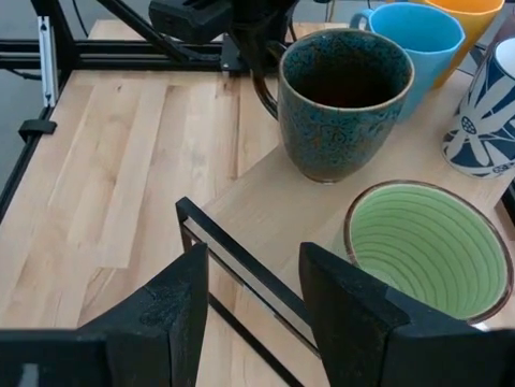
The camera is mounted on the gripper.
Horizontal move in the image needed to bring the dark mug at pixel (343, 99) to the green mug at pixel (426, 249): right.
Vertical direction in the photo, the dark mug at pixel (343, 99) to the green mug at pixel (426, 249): down.
